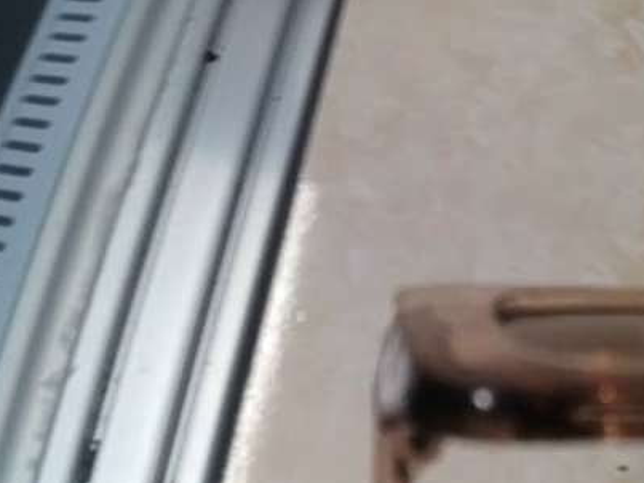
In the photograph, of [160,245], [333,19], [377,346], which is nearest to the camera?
[377,346]

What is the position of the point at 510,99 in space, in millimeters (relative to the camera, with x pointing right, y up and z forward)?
(72, 54, 305)

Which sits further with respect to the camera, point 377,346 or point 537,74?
point 537,74

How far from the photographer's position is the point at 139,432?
0.904 feet

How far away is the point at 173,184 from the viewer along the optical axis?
30.9cm

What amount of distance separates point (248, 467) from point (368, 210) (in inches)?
3.94

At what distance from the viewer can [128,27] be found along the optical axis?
0.34 metres

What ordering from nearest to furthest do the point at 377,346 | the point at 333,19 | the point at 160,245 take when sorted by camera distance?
the point at 377,346 < the point at 160,245 < the point at 333,19

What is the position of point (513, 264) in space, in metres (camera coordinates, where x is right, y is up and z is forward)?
(0.067, -0.008, 0.280)

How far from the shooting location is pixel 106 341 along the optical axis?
28.9 cm

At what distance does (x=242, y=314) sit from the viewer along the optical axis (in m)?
0.29

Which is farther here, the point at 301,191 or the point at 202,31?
the point at 202,31

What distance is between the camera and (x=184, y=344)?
285 millimetres

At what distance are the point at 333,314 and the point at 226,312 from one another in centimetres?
3.8

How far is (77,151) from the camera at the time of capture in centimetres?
31.9

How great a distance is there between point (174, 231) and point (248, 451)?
0.09 meters

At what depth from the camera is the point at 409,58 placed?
0.32m

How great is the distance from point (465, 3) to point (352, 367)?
0.16 m

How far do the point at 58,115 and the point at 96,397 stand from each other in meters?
0.12

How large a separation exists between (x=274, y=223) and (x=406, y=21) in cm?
10.1

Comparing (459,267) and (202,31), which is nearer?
(459,267)

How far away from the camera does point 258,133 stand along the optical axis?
1.028 feet

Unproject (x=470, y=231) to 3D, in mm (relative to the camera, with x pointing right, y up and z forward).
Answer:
(53, 4, 287)
